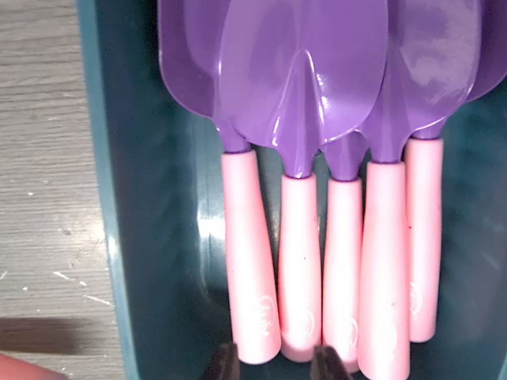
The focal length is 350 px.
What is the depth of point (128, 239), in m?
0.136
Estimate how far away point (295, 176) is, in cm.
16.3
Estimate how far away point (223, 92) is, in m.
0.143
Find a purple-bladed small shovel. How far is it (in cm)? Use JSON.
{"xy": [305, 25], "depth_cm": 12.9}
